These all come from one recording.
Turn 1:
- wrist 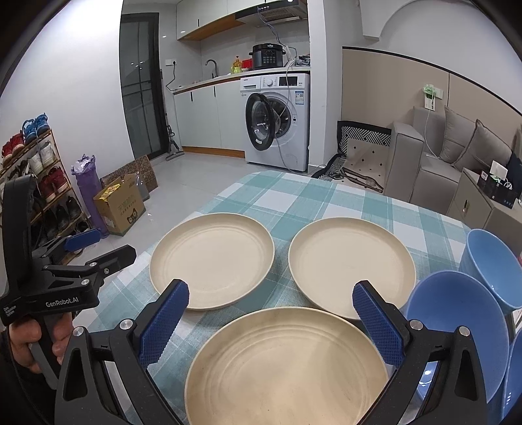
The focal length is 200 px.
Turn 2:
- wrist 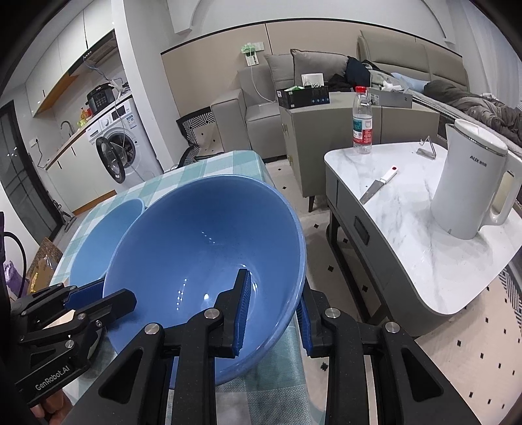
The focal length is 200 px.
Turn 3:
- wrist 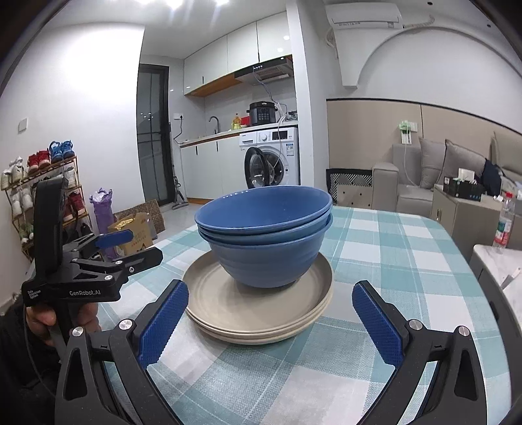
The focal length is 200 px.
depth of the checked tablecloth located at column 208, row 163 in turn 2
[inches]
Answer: Approximately 20.3 inches.
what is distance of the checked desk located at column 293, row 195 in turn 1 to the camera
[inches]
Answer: 17.8 inches or so.
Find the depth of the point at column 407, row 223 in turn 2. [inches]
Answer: Somewhere near 13.9 inches.
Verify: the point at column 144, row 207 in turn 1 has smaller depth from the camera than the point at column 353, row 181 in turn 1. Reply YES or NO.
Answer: YES
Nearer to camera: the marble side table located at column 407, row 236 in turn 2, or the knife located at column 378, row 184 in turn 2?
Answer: The marble side table, it seems.
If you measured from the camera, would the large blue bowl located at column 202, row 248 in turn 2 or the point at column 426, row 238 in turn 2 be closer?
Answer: I'd say the large blue bowl located at column 202, row 248 in turn 2.
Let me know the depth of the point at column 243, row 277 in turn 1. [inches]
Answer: It's roughly 10.7 inches from the lens.
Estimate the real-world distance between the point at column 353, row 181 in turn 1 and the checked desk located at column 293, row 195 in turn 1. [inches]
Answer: It's about 50.0 inches.
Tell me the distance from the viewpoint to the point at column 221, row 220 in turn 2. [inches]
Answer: Roughly 7.5 inches.
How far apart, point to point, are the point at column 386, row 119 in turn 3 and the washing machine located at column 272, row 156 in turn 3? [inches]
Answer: Roughly 49.5 inches.
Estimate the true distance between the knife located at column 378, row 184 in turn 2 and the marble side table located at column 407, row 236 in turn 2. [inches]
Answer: I'd say 6.8 inches.
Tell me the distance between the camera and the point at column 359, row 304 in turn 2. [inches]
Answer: That's 23.2 inches.
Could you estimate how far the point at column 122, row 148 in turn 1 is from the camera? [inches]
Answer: I'd estimate 48.8 inches.
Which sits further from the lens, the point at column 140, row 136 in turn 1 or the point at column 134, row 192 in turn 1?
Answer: the point at column 140, row 136 in turn 1
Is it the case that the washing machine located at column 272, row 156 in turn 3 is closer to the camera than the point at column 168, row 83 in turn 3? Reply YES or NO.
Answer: YES
